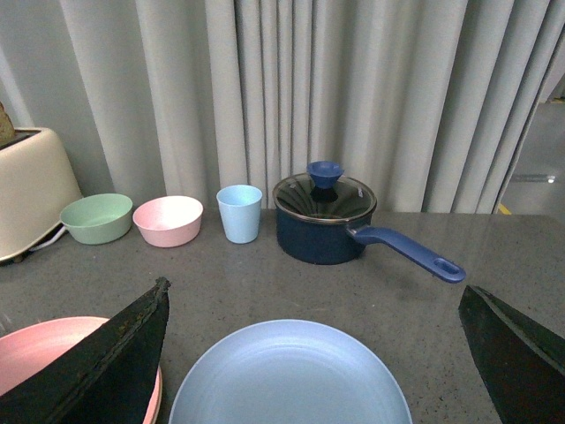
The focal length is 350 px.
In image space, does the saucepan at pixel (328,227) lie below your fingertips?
no

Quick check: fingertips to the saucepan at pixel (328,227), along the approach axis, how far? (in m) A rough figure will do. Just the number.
0.36

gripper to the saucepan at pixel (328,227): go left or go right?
right

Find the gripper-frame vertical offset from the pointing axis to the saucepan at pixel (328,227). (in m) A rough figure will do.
down: 0.20

